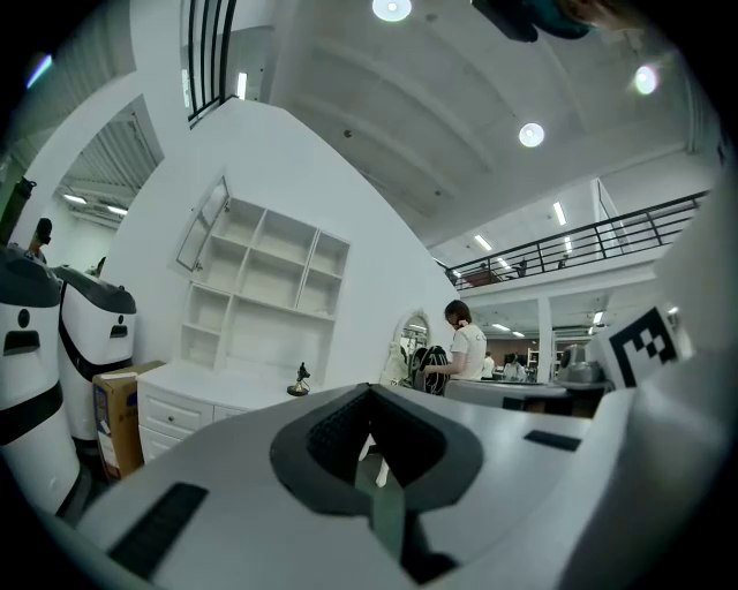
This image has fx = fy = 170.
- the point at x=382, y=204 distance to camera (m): 1.98
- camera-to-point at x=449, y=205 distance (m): 4.86
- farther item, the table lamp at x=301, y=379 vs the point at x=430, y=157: point at x=430, y=157
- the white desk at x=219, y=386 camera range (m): 0.69
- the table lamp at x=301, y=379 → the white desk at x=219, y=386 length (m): 0.48
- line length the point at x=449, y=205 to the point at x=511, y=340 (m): 5.99
